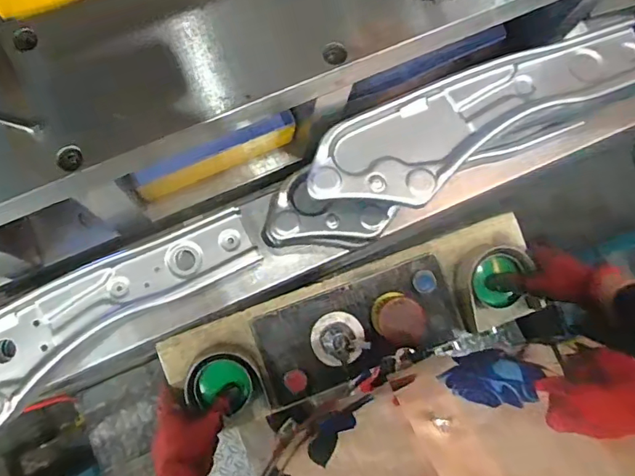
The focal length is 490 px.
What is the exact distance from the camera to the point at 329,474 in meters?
0.28

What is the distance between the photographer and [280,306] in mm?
634

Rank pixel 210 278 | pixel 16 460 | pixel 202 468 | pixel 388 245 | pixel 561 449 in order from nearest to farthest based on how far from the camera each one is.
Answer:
pixel 561 449 → pixel 202 468 → pixel 210 278 → pixel 388 245 → pixel 16 460

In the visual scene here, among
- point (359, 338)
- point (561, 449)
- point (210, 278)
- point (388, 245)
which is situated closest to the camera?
point (561, 449)

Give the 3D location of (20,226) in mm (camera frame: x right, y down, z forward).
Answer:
(-343, -12, 533)

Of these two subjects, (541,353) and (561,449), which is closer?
(561,449)

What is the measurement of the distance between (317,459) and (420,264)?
406 millimetres

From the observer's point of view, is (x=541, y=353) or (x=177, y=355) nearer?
(x=541, y=353)

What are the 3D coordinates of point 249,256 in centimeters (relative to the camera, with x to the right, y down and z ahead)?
(-8.4, 2.2, 58.4)

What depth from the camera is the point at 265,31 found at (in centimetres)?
49.4

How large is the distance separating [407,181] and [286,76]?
169 mm

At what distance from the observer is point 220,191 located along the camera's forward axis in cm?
61.1

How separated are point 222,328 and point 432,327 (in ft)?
0.88

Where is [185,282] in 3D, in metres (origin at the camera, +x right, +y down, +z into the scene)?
(-0.157, 0.053, 0.570)

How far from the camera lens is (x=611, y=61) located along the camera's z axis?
2.021ft

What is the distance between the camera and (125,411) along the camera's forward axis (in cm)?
130.6

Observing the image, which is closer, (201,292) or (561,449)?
(561,449)

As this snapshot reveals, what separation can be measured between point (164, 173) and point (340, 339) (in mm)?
301

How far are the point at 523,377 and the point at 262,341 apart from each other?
38.9cm

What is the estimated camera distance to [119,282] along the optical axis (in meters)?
0.56

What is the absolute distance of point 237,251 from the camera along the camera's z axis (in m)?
0.58

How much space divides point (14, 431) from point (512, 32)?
1.83 meters

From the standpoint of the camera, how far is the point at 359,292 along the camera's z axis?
2.128 ft
